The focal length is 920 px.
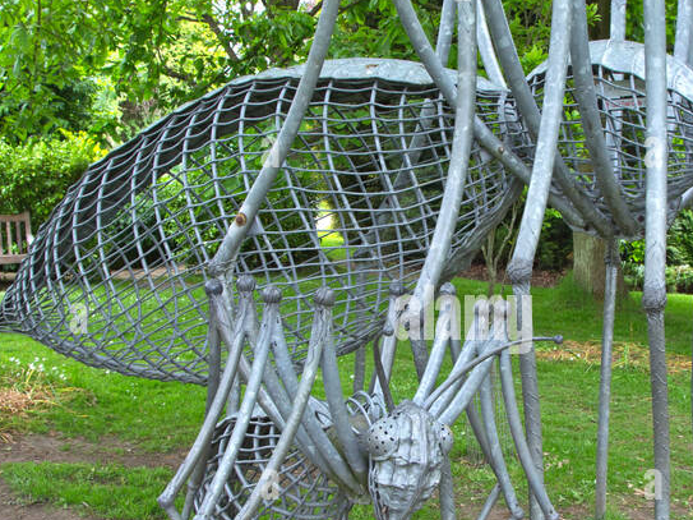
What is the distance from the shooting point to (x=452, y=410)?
2.59 metres

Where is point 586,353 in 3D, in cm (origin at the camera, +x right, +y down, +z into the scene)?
(244, 94, 912)

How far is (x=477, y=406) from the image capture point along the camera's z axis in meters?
3.00

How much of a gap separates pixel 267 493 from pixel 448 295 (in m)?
0.87

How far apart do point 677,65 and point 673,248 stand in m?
11.5

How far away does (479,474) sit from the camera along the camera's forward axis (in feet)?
18.2

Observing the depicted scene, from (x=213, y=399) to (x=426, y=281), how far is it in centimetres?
77

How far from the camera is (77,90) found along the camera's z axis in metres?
17.3

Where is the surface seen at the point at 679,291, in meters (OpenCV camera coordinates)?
(5.55, 0.51, 14.90)

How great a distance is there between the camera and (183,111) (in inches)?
130

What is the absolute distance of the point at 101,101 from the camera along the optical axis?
18.3 meters

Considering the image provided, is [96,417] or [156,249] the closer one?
[156,249]

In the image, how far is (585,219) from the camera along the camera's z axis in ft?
11.5

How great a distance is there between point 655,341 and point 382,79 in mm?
1297

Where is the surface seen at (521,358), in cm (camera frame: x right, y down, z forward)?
(56, 31, 290)

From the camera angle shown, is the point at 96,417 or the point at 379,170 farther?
the point at 96,417

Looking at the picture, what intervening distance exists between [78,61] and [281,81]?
4.26m

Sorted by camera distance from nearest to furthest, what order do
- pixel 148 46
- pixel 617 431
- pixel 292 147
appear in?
pixel 292 147 → pixel 617 431 → pixel 148 46

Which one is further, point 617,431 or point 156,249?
point 617,431

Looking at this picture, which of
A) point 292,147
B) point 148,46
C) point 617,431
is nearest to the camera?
point 292,147

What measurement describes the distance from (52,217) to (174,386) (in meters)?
4.75

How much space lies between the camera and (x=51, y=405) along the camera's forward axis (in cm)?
680

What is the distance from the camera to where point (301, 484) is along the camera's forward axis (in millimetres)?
3087
